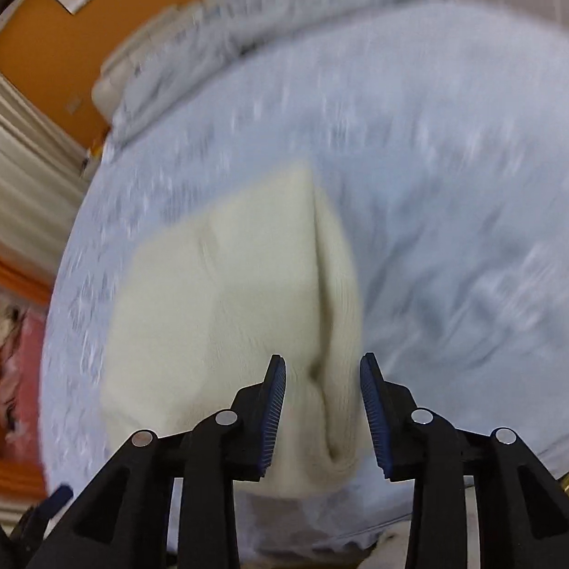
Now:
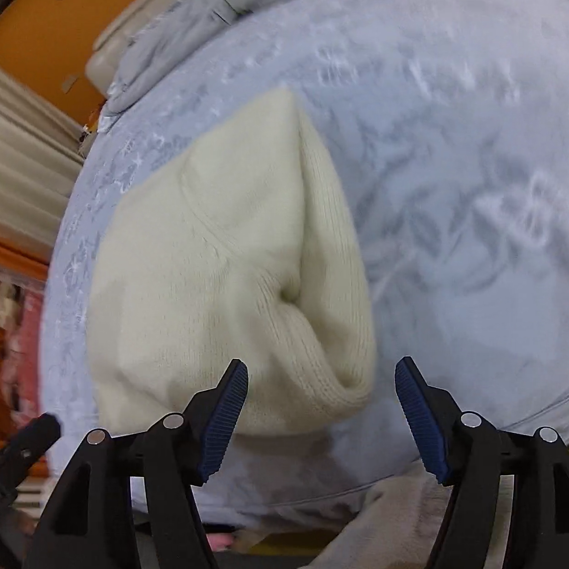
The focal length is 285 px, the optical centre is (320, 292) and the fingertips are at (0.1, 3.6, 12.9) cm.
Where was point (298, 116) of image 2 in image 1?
[314, 194]
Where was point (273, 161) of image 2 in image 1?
[295, 237]
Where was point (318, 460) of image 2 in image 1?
[332, 510]
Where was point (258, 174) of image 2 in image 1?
[280, 248]
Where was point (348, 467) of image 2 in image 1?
[359, 513]
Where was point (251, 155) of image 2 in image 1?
[272, 226]
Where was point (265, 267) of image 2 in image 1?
[282, 344]
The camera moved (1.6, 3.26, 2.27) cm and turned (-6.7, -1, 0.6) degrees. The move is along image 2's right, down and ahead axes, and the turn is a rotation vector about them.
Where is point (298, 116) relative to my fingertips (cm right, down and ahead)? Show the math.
Match in image 1: (314, 194)
Lens distortion: too large to triangulate
Depth by eye ≈ 18.3 cm
Right of the camera ≈ -1.6 cm
Down from the camera ≈ -13.1 cm
From the fingertips = (right, down, depth) - fingertips = (-1.6, -13.1, 18.3) - (0.1, 3.6, 12.9) = (-1.7, -16.7, 5.4) cm
Between the fingers? no
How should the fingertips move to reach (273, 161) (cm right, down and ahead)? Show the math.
Match in image 1: (295, 237)
Lens distortion: too large to triangulate
Depth by eye ≈ 17.1 cm
Right of the camera ≈ -3.1 cm
Down from the camera ≈ -8.6 cm
From the fingertips = (right, down, depth) - fingertips = (-3.1, -8.6, 17.1) - (0.1, 3.6, 12.9) = (-3.2, -12.2, 4.2) cm
Between the fingers? no
